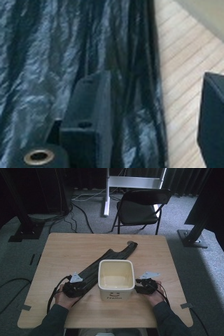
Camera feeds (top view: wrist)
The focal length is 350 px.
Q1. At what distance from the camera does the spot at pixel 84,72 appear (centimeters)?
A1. 15.7 cm

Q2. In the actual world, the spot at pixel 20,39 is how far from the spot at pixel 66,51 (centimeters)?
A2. 2.3 cm

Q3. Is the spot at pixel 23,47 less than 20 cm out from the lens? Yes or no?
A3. yes

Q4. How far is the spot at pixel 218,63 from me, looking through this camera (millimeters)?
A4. 163 mm

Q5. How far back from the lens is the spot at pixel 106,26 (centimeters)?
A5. 16.9 cm

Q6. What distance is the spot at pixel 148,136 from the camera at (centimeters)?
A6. 14.3 cm

